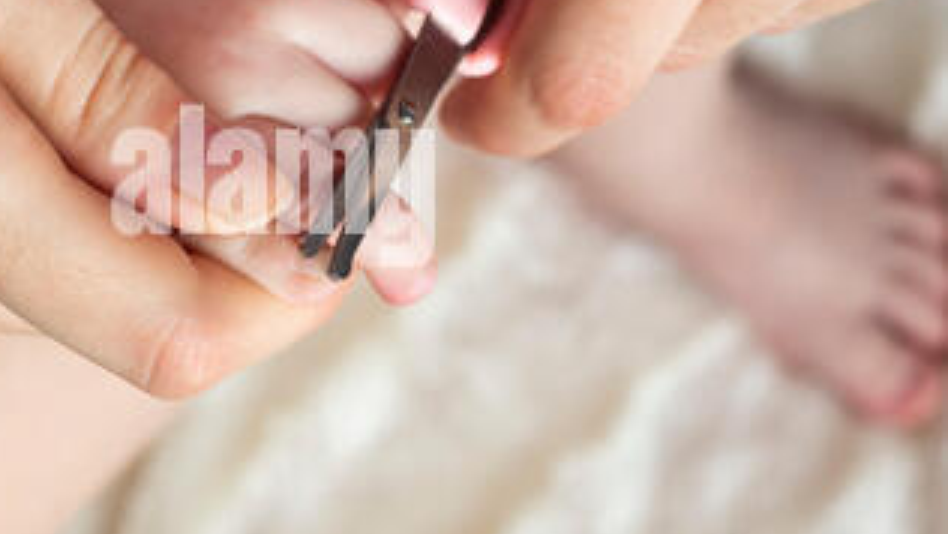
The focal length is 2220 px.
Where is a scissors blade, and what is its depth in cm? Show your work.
Location: (400, 139)
Edge pixels: (331, 274), (445, 31)
Apparent size = √((445 − 331)² + (274 − 31)²) = 268 px
Actual size ≈ 3.9 cm
Depth = focal length × actual size ÷ apparent size = 2220 × 3.9 ÷ 268 = 32.3 cm
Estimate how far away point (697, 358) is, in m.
0.491
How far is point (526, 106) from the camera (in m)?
0.339
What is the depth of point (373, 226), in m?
0.322
